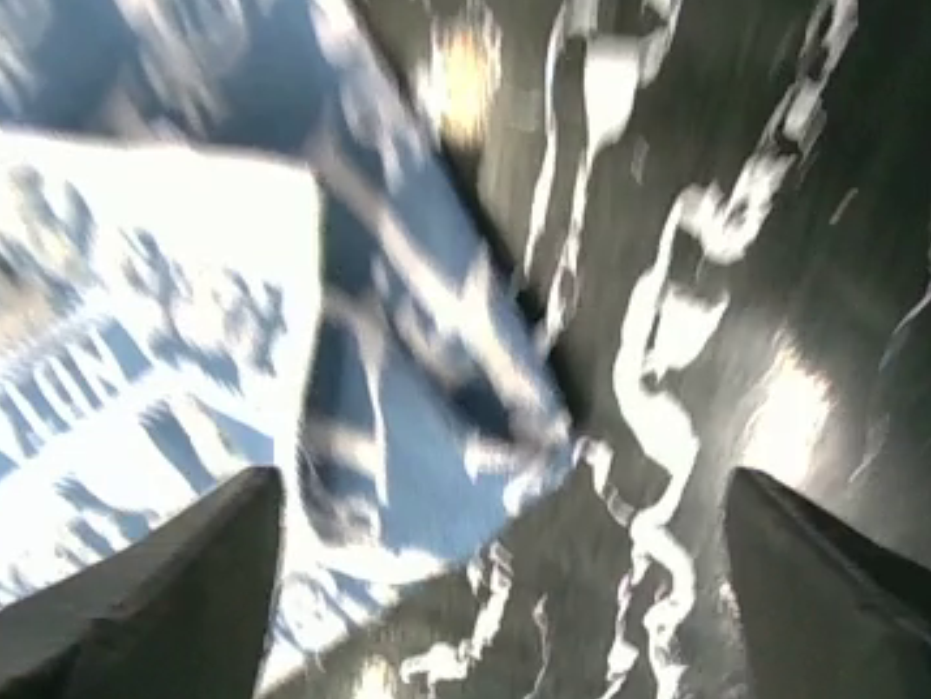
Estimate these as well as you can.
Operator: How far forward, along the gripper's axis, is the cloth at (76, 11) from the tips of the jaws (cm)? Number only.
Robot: 17.8
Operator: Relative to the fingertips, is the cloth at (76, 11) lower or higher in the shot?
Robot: higher
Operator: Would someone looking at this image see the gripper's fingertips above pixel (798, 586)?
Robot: yes
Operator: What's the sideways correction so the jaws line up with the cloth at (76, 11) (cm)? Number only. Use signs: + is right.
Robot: -12.0
